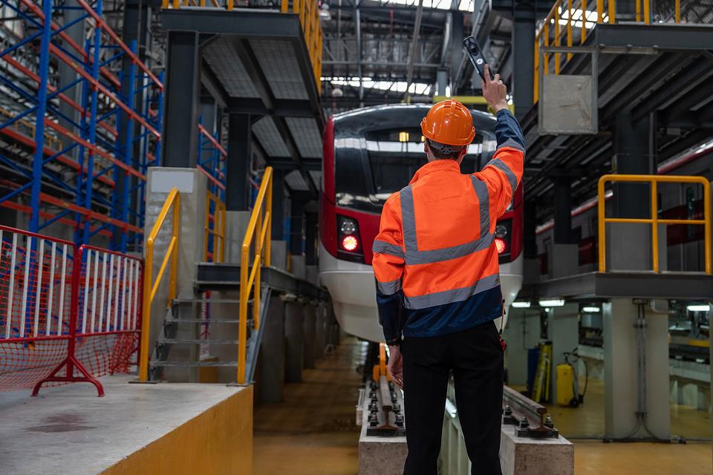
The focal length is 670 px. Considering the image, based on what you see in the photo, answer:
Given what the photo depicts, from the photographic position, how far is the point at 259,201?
6.49 metres

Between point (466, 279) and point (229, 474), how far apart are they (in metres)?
3.04

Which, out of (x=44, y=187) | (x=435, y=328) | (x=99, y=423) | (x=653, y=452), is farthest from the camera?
(x=44, y=187)

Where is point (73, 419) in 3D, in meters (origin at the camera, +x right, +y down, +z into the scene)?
(-1.55, 1.00, 3.67)

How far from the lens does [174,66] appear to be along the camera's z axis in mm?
7492

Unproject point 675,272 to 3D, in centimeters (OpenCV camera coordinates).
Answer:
(349, 39, 731)

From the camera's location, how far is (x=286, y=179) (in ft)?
53.9

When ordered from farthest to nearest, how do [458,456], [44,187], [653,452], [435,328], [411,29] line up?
[411,29] > [44,187] > [653,452] > [458,456] > [435,328]

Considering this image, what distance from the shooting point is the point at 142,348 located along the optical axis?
5.65 meters

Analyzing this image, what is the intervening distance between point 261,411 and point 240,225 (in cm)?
327

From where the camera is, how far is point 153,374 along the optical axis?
5867mm

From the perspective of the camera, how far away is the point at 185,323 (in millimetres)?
6691

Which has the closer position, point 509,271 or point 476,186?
point 476,186

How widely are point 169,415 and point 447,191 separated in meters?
2.31

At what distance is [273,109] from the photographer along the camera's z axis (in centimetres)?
1053

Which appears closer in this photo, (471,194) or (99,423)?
(471,194)

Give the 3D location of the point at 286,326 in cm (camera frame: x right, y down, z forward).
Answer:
(-163, 207, 1555)

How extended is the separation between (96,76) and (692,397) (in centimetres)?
1290

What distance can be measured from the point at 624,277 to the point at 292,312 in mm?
9122

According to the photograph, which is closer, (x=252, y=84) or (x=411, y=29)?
(x=252, y=84)

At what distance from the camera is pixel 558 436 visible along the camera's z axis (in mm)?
3904

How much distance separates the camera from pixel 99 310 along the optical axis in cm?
554

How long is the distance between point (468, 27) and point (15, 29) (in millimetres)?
12619
